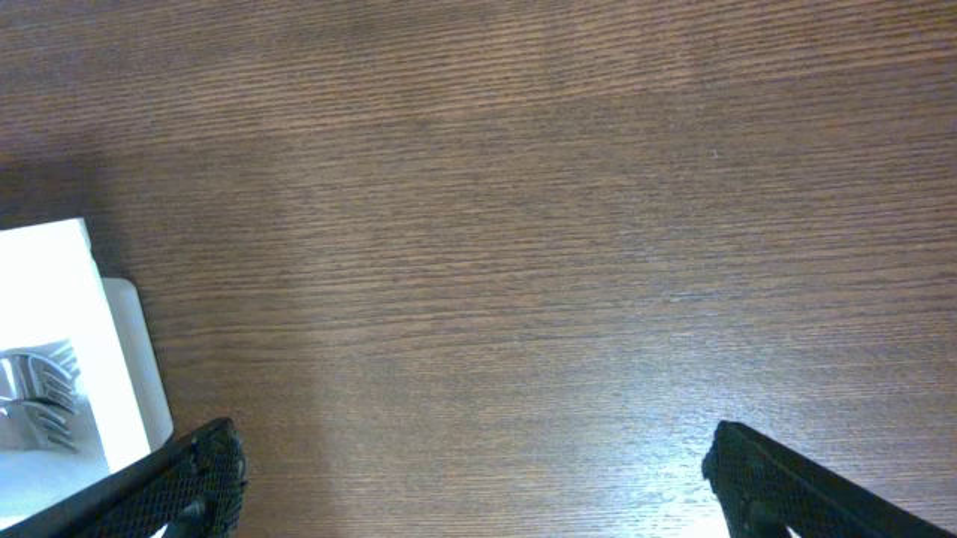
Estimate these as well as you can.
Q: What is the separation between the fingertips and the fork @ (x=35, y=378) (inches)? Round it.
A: 10in from the fingertips.
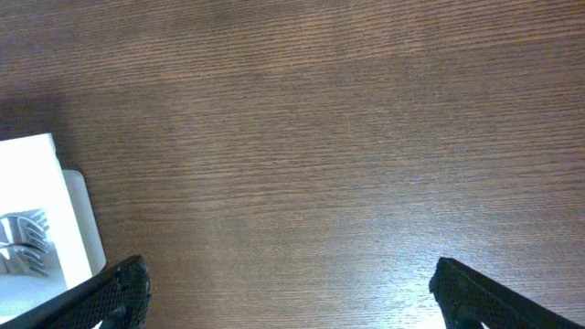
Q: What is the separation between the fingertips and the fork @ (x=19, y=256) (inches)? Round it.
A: 10in from the fingertips.
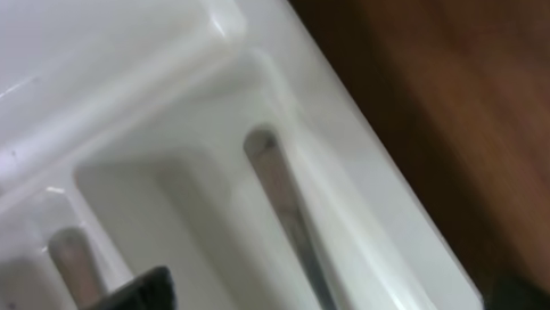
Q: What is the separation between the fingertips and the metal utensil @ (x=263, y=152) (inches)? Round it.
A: 5in from the fingertips.
